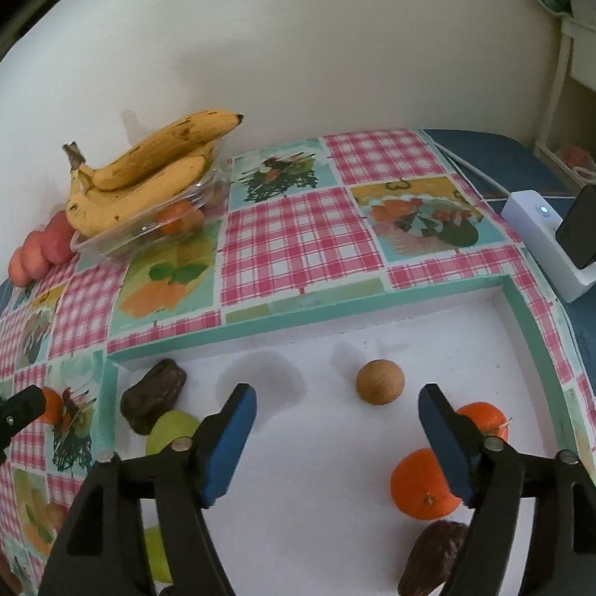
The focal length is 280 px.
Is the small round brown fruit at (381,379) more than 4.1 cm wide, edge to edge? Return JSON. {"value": false}
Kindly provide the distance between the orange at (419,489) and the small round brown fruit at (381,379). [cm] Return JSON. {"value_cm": 6.0}
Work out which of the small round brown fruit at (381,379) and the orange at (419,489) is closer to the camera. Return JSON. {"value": "orange"}
